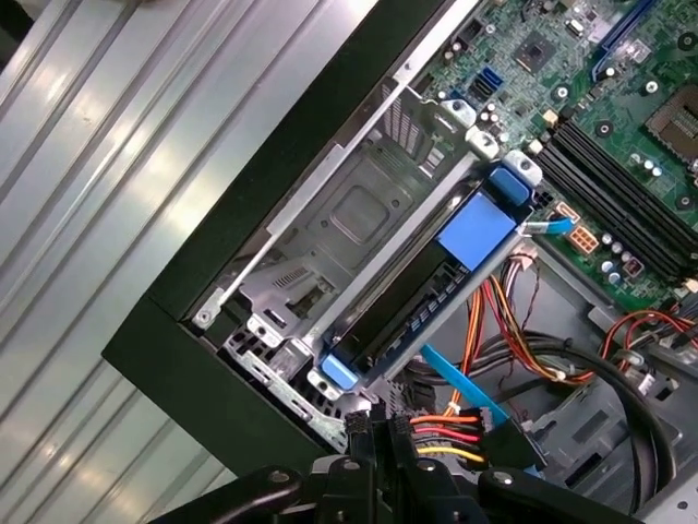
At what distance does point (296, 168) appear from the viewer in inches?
6.58

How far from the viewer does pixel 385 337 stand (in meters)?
0.192

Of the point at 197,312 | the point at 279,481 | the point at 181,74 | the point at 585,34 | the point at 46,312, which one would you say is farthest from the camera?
the point at 46,312

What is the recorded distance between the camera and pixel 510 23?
30.0cm

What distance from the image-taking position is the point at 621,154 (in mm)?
303

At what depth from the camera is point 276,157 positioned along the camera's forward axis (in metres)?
0.167

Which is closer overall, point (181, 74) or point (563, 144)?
point (563, 144)

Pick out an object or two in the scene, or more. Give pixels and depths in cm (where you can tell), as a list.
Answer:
- blue flat cable (464, 386)
- disk (420, 286): 18.8 cm

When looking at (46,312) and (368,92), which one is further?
(46,312)

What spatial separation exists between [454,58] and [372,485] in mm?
294

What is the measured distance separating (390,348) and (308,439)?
53 millimetres

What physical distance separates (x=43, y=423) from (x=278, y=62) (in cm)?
38.2

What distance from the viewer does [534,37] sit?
11.78 inches

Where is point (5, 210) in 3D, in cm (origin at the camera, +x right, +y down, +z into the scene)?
(-29.8, -5.0, 37.0)

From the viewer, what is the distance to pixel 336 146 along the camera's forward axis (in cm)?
17.1

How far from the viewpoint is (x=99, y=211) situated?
14.30 inches

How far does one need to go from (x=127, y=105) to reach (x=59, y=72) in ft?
0.210

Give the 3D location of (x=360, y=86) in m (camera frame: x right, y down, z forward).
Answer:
(0.004, -0.068, 0.162)
